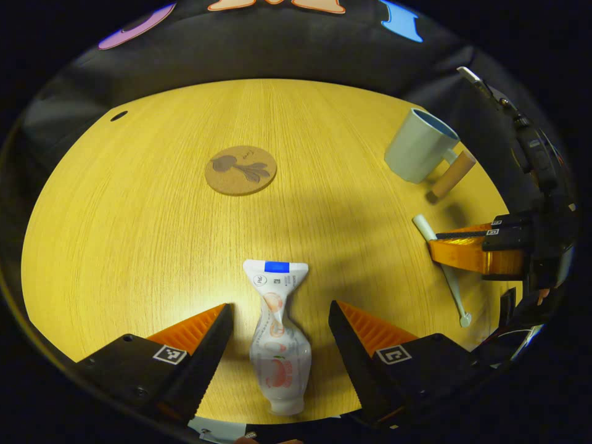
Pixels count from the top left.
Input: please estimate depth for the surface at <399, 176>
Use centimetres. A rough figure will do. Number only.
Output: 24
Input: please estimate depth for the surface at <253, 201>
Use centimetres. A rough figure will do. Number only.
Output: 19
Input: please estimate depth for the surface at <395, 351>
Use centimetres. A rough figure will do. Number only.
Output: 6
Input: please estimate depth for the surface at <341, 137>
Use centimetres. A rough figure will do. Number only.
Output: 26
Input: please estimate depth for the surface at <168, 102>
Use centimetres. A rough figure will do. Number only.
Output: 31
Input: please estimate depth for the surface at <198, 201>
Use centimetres. A rough figure will do. Number only.
Output: 18
Input: How far are the surface at <198, 201> and the surface at <277, 122> from each other, in centimetres? A rough figure will do. Number only.
Output: 19
